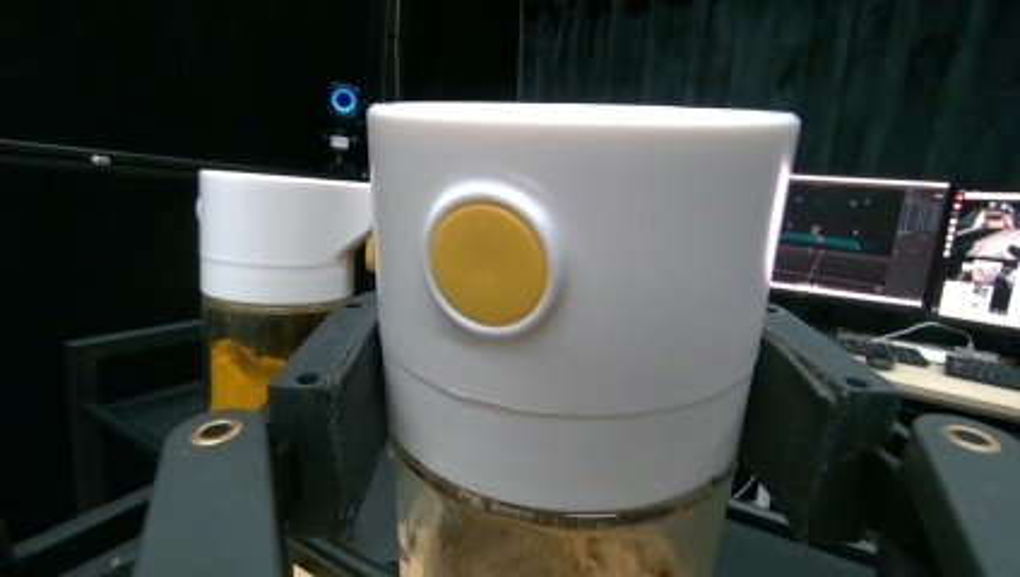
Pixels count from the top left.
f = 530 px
Suppose the frame gets spun around a half turn. Would the monitor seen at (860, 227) then be to the left or right of the white lid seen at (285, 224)?
left
Poking the white lid so it drifts toward the monitor: right or left side, as the camera sees it?
left
To get the white lid sharp after focusing on the monitor, would the focus have to move farther out?
no
